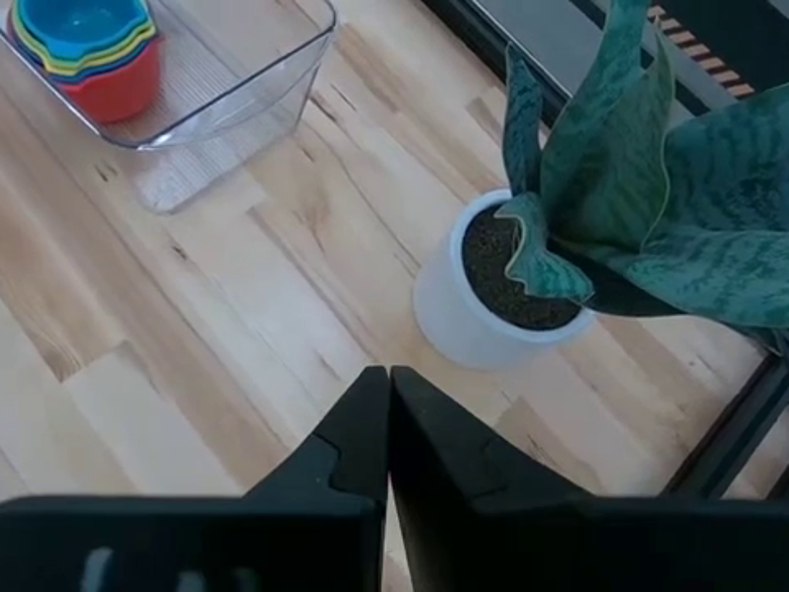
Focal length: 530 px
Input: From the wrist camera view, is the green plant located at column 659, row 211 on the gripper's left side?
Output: nope
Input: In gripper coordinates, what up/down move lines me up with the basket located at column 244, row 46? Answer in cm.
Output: up by 9.6
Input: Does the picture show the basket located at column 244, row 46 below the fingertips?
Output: nope
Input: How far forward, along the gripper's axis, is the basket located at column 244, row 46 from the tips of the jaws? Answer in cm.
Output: 36.5
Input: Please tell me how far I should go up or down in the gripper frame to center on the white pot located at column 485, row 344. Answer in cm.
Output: down by 7.9
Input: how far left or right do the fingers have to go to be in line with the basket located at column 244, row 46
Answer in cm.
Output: left by 8.9
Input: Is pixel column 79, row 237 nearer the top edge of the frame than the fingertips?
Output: yep
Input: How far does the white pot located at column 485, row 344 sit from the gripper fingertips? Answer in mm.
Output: 216
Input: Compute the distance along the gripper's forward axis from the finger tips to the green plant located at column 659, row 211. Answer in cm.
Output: 9.0
